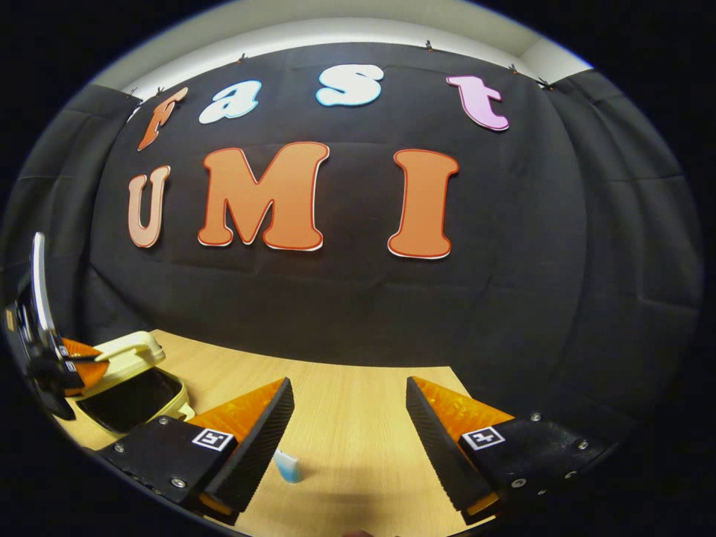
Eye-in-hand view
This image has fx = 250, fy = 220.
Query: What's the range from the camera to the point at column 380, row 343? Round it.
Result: 0.62 m
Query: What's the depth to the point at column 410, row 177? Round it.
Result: 0.51 m
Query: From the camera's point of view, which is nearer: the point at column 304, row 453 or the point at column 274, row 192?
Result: the point at column 304, row 453
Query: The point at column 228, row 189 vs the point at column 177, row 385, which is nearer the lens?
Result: the point at column 177, row 385
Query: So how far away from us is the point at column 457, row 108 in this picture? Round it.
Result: 0.47 m
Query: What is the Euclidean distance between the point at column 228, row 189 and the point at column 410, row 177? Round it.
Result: 0.45 m
